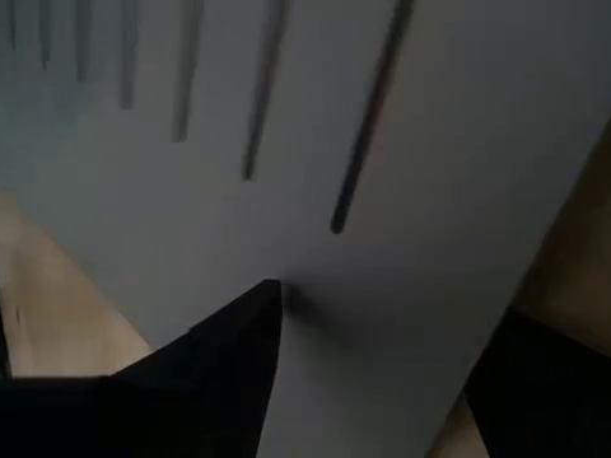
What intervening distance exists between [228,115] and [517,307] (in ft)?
0.317

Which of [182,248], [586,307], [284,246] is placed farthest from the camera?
[182,248]

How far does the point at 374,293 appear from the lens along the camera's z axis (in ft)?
0.331

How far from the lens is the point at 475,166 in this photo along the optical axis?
3.32 inches

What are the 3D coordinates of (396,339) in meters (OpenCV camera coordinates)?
(0.022, 0.026, 0.098)

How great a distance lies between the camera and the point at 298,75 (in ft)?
0.366

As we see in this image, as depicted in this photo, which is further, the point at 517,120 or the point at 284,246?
the point at 284,246

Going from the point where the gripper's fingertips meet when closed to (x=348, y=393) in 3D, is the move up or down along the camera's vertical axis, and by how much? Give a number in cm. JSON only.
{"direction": "down", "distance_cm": 2.4}

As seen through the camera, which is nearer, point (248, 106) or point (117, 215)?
point (248, 106)

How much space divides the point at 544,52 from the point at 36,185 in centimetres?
25.5

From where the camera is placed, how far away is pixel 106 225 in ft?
0.615

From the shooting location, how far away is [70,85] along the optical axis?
196 mm

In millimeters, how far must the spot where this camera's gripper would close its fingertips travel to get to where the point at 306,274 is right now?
17

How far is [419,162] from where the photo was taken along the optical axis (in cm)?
9.2

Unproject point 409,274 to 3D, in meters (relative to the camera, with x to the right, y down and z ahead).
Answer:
(0.024, 0.010, 0.095)

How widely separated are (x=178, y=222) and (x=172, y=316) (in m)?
0.036

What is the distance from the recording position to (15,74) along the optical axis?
23.9 centimetres

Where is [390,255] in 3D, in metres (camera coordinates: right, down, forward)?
(0.020, 0.006, 0.098)

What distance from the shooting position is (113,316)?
0.621ft

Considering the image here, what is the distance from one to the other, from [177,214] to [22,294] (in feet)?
0.544

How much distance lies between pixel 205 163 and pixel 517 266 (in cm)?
9.9

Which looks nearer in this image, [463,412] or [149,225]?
[463,412]

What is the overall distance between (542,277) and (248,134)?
0.087 m

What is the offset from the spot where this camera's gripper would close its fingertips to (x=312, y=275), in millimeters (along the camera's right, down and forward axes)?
(-13, -6, 4)

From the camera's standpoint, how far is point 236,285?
133 millimetres

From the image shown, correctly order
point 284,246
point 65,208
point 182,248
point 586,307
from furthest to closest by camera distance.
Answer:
point 65,208
point 182,248
point 284,246
point 586,307

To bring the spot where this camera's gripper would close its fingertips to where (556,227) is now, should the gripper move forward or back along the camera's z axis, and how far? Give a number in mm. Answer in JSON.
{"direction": "back", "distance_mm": 29}
